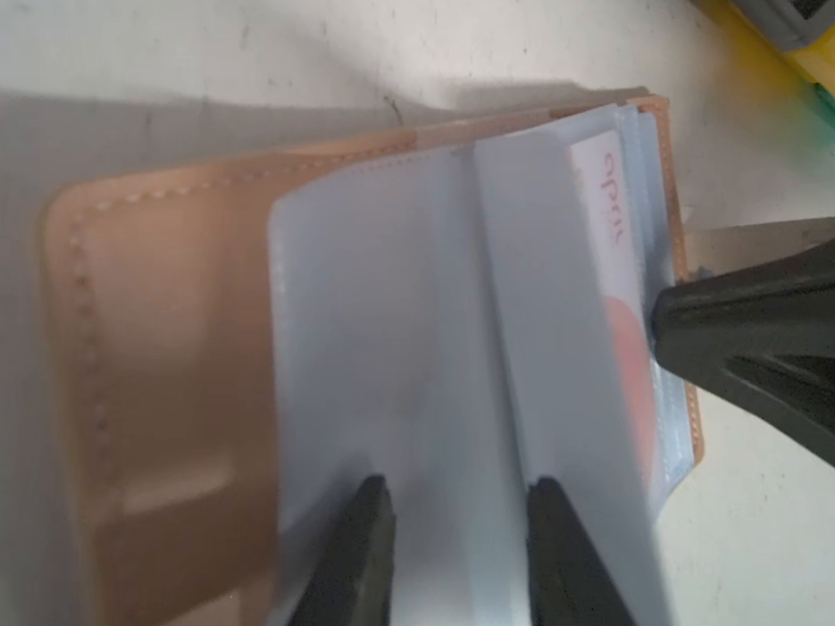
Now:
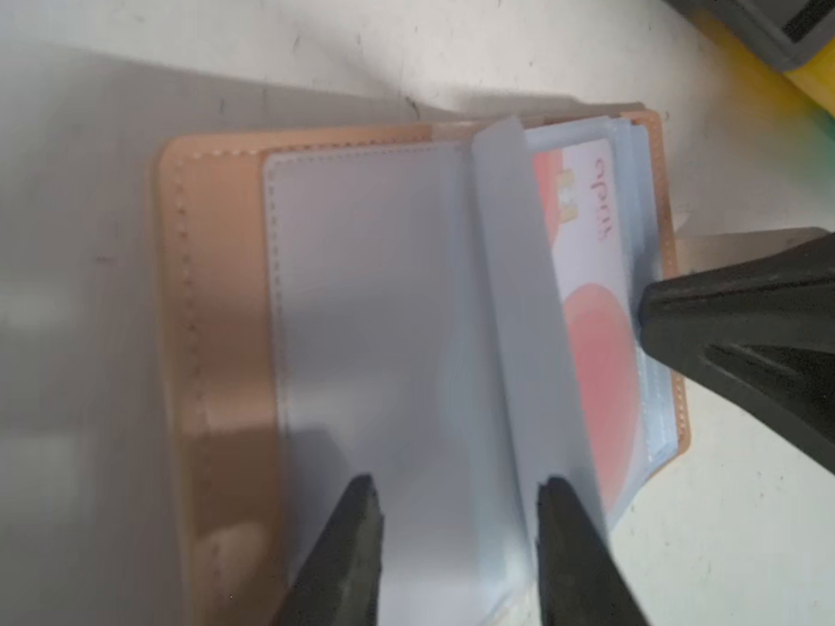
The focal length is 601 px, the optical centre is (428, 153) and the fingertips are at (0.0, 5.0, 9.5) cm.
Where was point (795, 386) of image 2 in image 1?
[824, 396]
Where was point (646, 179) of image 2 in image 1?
[654, 172]
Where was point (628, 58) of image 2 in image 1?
[626, 39]
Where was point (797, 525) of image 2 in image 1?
[798, 522]
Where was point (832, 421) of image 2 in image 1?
out of view
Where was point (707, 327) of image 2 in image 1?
[732, 336]
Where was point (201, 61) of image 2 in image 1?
[118, 63]
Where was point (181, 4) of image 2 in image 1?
out of view
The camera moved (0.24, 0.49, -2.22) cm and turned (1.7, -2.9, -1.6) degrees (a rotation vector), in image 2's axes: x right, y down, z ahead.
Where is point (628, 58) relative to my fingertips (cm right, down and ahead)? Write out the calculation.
In image 1: (626, 39)
Lens distortion: small
Without the rotation = (626, 39) rotated by (-1.7, 2.9, 1.6) degrees = (662, 62)
Parallax in x = 662 - 628 = 34 px
Pixels from centre = 662 - 428 = 234 px
Depth = (focal length * move right - pixels from centre * move ahead) / parallax = (601 * 0.24 - 234 * (-2.22)) / 34 = (144.24 - (-519.48)) / 34 = 663.72 / 34 = 19.5 cm
Right of the camera: about 6.5 cm
Down from the camera: about -2.9 cm
Offset = (right, down, depth) - fingertips = (6.5, -2.9, 19.5) - (0.0, 5.0, 9.5) = (6.5, -7.9, 10.0) cm
If I closed now, would that point be between the fingertips? no
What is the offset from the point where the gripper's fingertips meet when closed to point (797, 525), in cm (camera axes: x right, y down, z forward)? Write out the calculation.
In image 1: (798, 522)
Lens distortion: small
Without the rotation = (798, 522) rotated by (-1.7, 2.9, 1.6) degrees = (838, 571)
Parallax in y = 571 - 525 = 46 px
Pixels from centre = 571 - 153 = 418 px
Depth = (focal length * move down - pixels from centre * move ahead) / parallax = (601 * 0.49 - 418 * (-2.22)) / 46 = (294.49 - (-927.96)) / 46 = 1222.45 / 46 = 26.6 cm
Right of the camera: about 16.3 cm
Down from the camera: about 15.4 cm
Offset = (right, down, depth) - fingertips = (16.3, 15.4, 26.6) - (0.0, 5.0, 9.5) = (16.3, 10.4, 17.1) cm
If I closed now, would that point be between the fingertips? no
